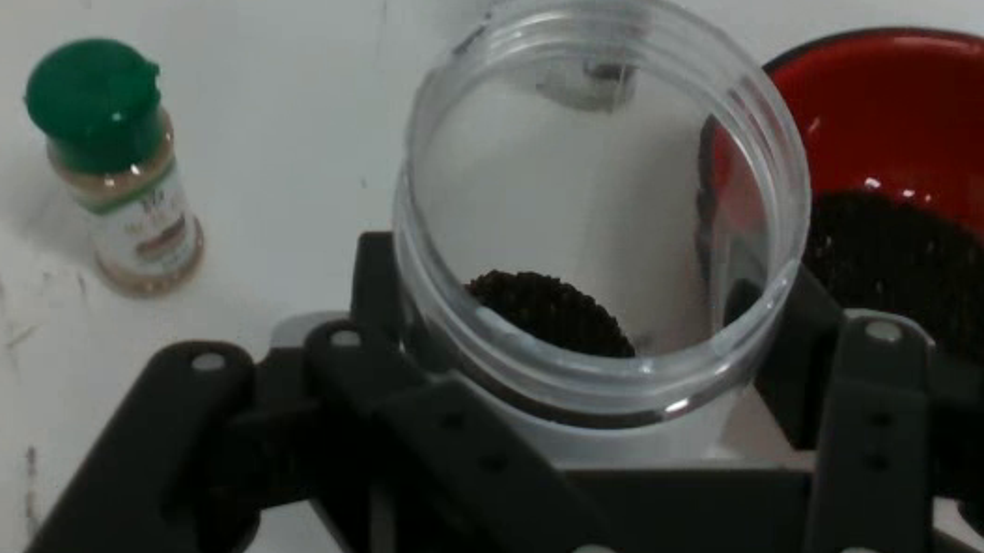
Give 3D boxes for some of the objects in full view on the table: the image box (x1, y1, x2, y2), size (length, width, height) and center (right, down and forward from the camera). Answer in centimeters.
spice bottle: [24, 39, 204, 295], [3.6, 3.2, 9.8], [-11.5, -2.8, 34.9] cm

